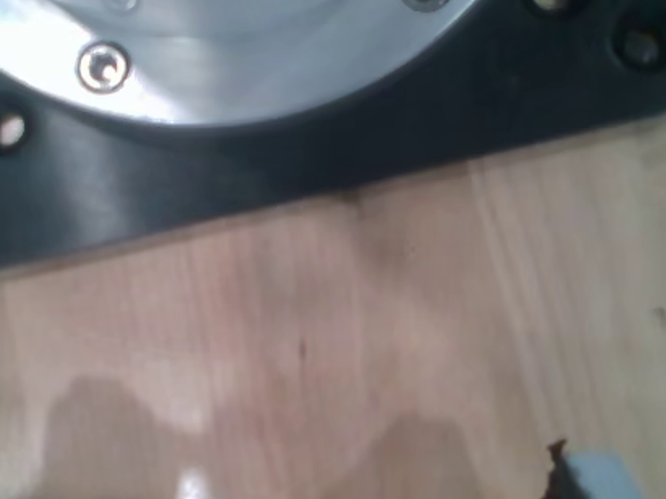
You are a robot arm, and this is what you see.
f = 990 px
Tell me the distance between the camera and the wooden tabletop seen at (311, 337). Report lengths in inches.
Around 6.7 inches.

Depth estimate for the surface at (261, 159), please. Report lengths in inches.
Close to 6.2 inches.

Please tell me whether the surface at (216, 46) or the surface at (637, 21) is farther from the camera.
The surface at (637, 21) lies farther out.

